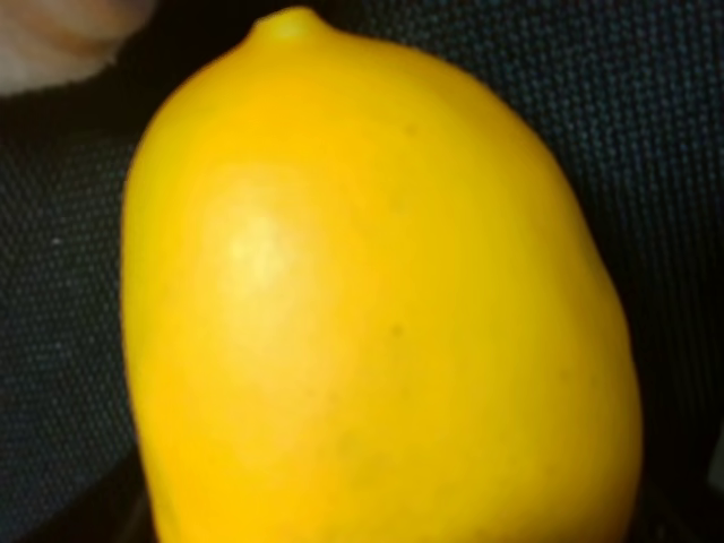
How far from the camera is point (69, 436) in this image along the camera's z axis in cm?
14.0

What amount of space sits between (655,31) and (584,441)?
0.065 m

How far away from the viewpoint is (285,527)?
0.071m

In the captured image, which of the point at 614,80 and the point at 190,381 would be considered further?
the point at 614,80

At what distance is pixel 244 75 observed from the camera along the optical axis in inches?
3.14

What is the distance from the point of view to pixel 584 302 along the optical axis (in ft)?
0.262

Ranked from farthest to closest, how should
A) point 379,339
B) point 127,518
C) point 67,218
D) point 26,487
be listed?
1. point 26,487
2. point 67,218
3. point 127,518
4. point 379,339

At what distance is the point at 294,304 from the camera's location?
0.231ft

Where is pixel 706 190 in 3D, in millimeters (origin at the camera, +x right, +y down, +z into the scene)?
(55, -13, 113)

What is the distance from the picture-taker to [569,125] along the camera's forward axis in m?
0.111

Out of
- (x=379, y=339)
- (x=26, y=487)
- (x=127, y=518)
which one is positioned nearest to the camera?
(x=379, y=339)

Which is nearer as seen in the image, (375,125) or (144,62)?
(375,125)

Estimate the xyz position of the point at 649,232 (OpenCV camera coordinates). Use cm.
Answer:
(4.8, -0.7, 11.6)

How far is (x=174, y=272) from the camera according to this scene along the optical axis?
7.5 centimetres

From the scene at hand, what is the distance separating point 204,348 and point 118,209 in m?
0.060

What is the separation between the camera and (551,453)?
7.5 centimetres

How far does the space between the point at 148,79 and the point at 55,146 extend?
21 mm

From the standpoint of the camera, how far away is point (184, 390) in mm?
74

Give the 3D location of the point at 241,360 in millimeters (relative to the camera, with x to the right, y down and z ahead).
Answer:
(-13, 9, 71)

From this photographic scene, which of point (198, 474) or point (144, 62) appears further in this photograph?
point (144, 62)

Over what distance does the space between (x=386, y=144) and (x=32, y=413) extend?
10.4 centimetres

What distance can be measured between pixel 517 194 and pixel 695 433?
7.7 centimetres

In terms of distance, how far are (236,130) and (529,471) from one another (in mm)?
48
